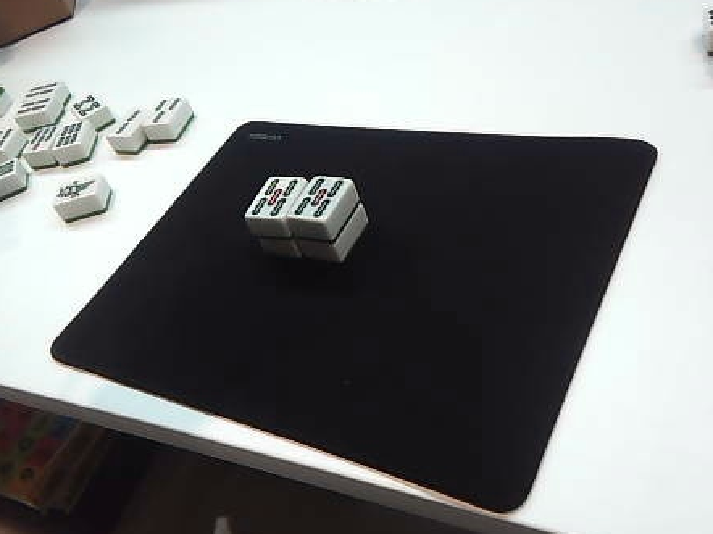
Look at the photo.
Which one is more distant from the lens: the spare tiles at (29, 142) or pixel (421, 528)? Tell me briefly.
Pixel (421, 528) is the farther one.
Which one is more distant from the lens: pixel (583, 244) or pixel (517, 407)? Tell me briefly.
Pixel (583, 244) is the farther one.
Which one is more distant from the lens: pixel (241, 407) or pixel (229, 100)? Tell me briefly.
Pixel (229, 100) is the farther one.
Which one is more distant from the lens: pixel (399, 158) or pixel (113, 512)? Tell me briefly.
Pixel (113, 512) is the farther one.
Now find how far the spare tiles at (29, 142) is from pixel (241, 407). Use cm. Tell me briefly.
Estimated: 45.5 centimeters.
How much distance lies between pixel (421, 528) and pixel (517, 407), point to point (cm)? Tell me briefly.
The distance is about 89.7 centimeters.
Compute the norm of the vector from pixel (113, 512) to pixel (583, 244). Use cm. Tell me briefly.
It comes to 119.2 centimeters.
